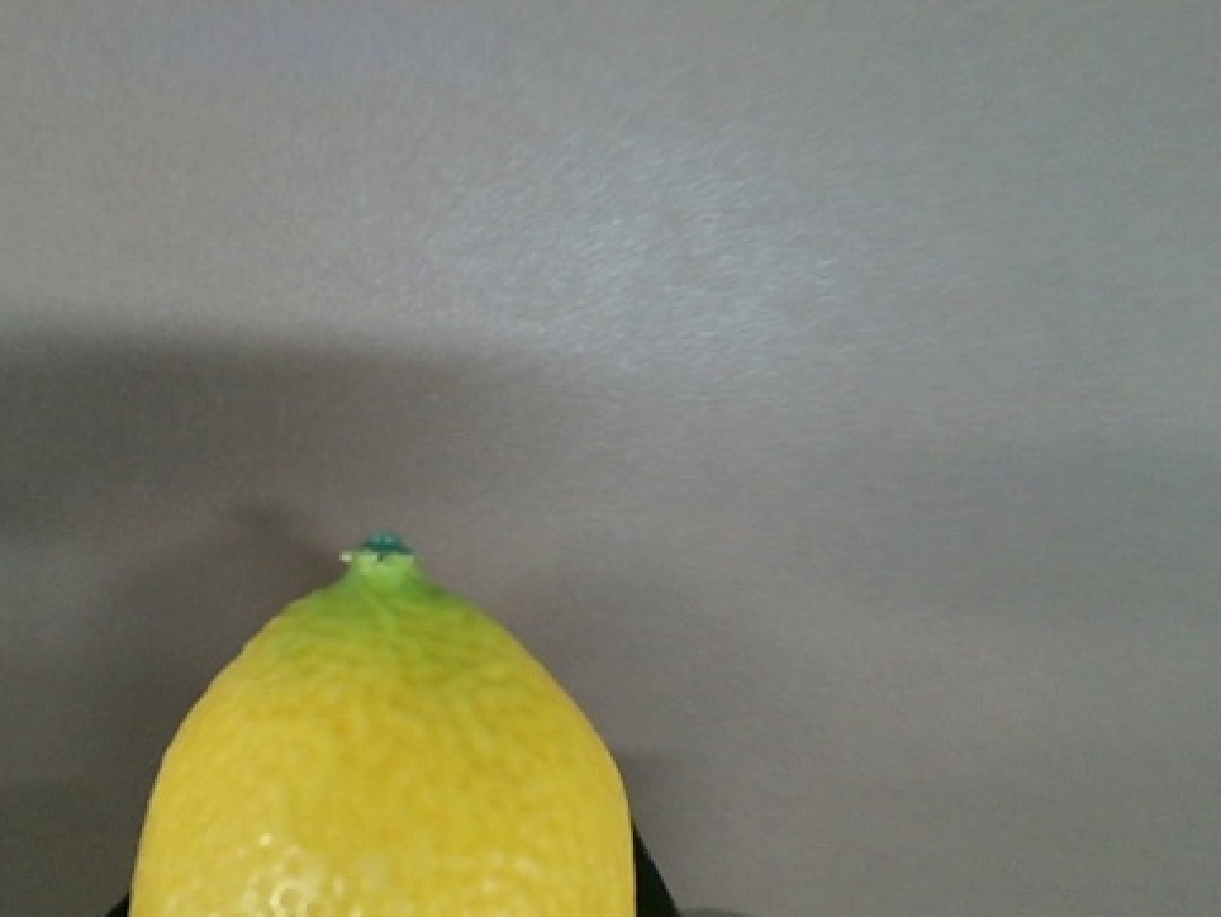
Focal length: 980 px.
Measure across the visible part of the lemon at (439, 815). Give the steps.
Physical size ≈ 6.1 cm
Edges: (148, 815), (629, 815)
Size in pixels = 629 - 148 = 481 px
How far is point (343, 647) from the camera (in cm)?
12.4
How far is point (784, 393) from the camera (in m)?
0.17
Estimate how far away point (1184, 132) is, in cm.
17.0
